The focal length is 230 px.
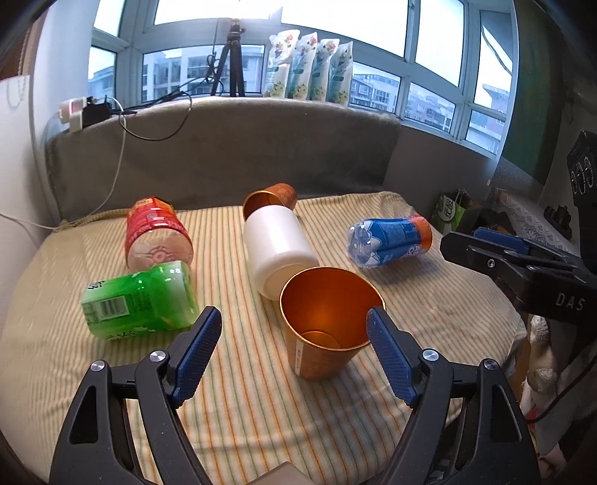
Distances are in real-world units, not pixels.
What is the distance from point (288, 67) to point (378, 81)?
3.294 feet

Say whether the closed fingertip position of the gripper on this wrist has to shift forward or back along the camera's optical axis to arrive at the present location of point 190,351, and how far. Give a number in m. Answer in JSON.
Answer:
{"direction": "back", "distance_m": 0.054}

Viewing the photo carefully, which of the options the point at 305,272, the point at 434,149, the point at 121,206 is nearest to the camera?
the point at 305,272

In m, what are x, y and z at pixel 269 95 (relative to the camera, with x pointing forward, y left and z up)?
(0.514, 0.067, 0.408)

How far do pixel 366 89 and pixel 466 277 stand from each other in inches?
52.18

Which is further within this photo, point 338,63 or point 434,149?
point 434,149

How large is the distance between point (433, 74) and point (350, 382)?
6.090 ft

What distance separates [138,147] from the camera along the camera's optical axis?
322mm

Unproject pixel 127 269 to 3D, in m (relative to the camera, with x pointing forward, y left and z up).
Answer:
(0.255, 0.230, -0.030)

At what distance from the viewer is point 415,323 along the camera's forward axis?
0.758ft

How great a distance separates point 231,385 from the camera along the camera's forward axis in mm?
166

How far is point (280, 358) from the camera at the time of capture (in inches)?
7.62

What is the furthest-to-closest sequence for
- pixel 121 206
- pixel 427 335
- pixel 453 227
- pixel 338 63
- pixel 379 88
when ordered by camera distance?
pixel 379 88
pixel 453 227
pixel 338 63
pixel 121 206
pixel 427 335

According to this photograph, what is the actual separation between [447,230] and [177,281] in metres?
0.786

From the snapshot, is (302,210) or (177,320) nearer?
(177,320)

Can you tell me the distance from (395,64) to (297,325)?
1.581 meters

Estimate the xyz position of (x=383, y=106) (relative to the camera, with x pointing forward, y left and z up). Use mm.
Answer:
(1206, -578, 922)

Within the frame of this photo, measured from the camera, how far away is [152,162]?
0.350 metres

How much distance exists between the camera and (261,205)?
1.070ft

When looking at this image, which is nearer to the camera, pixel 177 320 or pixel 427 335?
pixel 177 320

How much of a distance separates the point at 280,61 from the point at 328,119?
0.241 meters

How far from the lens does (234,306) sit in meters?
0.237

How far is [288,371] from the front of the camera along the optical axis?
184 millimetres

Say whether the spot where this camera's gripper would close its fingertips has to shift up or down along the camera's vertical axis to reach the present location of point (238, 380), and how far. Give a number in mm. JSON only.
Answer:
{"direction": "down", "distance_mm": 80}

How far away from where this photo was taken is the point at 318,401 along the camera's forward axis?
16.1 centimetres

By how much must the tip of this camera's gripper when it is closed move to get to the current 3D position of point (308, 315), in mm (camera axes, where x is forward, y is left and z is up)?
(66, -13, -24)

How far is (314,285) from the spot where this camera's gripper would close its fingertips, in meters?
0.051
